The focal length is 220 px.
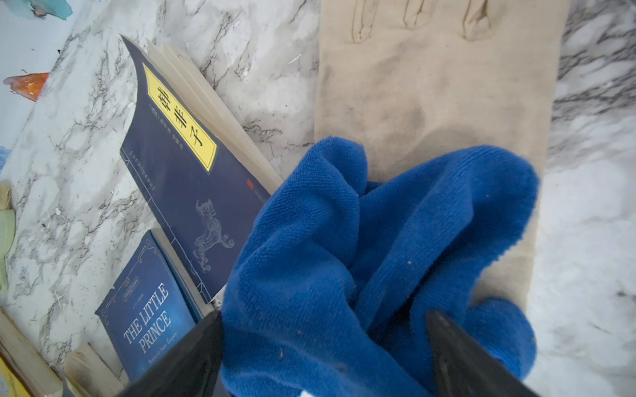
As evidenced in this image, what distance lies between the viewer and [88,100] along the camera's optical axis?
27.8cm

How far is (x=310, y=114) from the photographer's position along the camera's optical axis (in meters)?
0.179

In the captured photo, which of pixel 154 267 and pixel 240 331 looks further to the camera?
pixel 154 267

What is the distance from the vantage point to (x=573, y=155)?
126 millimetres

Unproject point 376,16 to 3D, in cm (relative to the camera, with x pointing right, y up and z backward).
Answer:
(3.8, 10.8, -14.3)

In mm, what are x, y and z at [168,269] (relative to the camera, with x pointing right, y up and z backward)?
(-141, -62, -212)

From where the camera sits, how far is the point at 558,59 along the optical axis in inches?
4.67

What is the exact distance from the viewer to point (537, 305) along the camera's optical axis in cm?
13.3

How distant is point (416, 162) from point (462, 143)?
0.090ft

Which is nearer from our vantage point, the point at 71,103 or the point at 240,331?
the point at 240,331

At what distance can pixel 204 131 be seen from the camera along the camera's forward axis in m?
0.176

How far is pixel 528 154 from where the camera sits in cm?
12.7

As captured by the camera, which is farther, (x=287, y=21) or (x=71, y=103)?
(x=71, y=103)

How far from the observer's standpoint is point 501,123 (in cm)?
12.8

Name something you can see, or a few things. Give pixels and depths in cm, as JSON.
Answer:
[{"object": "beige glove", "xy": [430, 86], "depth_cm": 13.4}]

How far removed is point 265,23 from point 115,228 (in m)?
0.271

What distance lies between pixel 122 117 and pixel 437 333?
0.346 m
